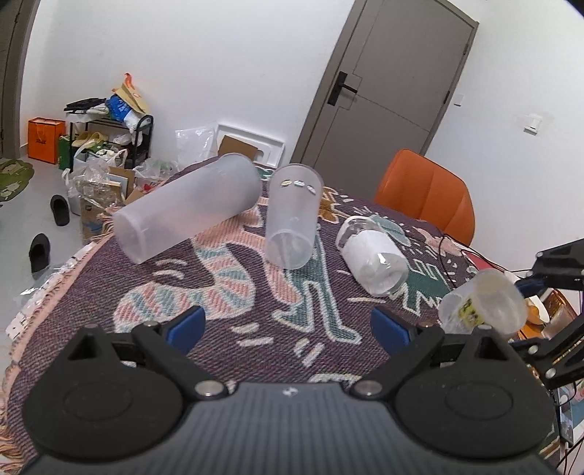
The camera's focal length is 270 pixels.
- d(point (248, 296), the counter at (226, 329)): 4.9 centimetres
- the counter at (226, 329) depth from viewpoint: 22.4 centimetres
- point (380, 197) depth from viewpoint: 82.6 centimetres
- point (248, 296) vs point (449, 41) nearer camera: Point (248, 296)
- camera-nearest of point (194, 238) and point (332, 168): Point (194, 238)
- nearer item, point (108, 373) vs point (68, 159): Point (108, 373)
